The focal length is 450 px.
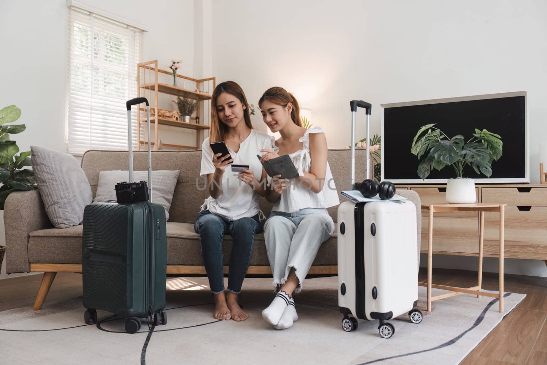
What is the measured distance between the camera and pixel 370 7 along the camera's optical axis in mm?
3918

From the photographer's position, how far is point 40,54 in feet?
11.3

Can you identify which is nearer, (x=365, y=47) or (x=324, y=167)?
(x=324, y=167)

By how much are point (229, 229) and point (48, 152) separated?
1.03m

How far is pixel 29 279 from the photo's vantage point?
3105 millimetres

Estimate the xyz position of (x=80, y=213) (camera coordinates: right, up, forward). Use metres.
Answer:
(-1.00, -0.16, 2.32)

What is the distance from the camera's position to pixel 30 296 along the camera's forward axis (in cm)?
254

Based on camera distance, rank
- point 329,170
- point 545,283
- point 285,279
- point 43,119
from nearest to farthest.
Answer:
point 285,279 → point 329,170 → point 545,283 → point 43,119

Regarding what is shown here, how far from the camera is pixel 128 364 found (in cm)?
141

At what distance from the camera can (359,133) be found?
12.9 ft

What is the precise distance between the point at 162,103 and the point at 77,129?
3.23 ft

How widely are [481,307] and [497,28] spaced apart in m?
2.21

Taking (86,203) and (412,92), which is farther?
(412,92)

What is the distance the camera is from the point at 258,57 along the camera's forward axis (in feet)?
15.3

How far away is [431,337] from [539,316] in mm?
719

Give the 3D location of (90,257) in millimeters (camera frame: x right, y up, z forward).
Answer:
(-751, -306, 1840)

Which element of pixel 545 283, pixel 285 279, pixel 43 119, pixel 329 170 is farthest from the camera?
pixel 43 119

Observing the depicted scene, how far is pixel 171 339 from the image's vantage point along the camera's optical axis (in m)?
1.67

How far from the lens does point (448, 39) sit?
3549 mm

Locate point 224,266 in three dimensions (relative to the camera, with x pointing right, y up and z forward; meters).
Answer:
(-0.22, -0.38, 2.05)

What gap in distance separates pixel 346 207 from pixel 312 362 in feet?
1.93

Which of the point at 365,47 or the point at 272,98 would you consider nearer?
the point at 272,98

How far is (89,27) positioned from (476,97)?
3.20 m
